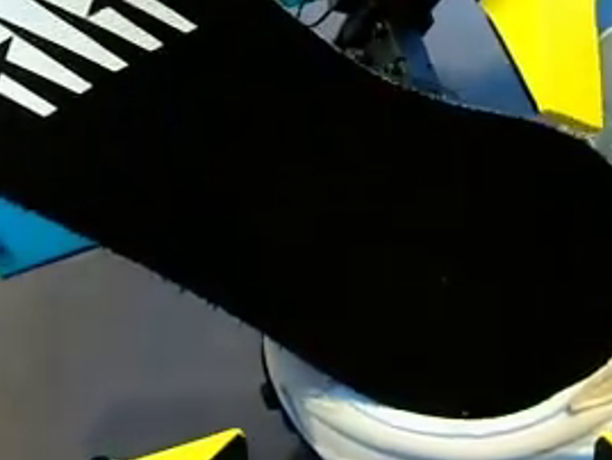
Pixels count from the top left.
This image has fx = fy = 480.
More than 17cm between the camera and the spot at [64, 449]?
yep
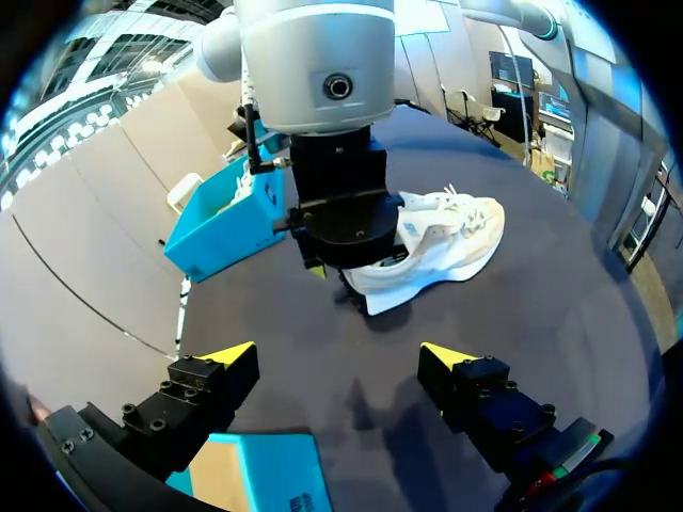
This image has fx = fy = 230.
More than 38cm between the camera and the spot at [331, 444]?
nope
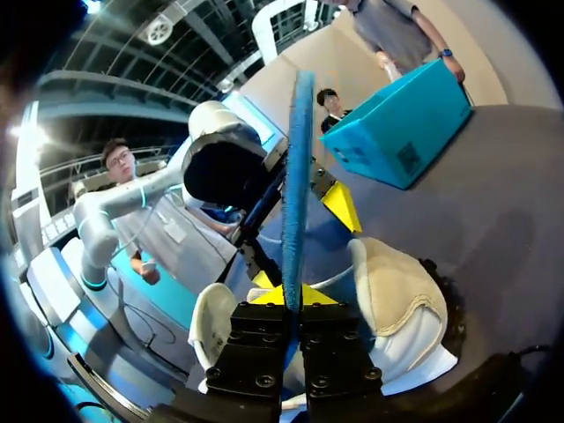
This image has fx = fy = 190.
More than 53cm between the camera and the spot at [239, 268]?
yep
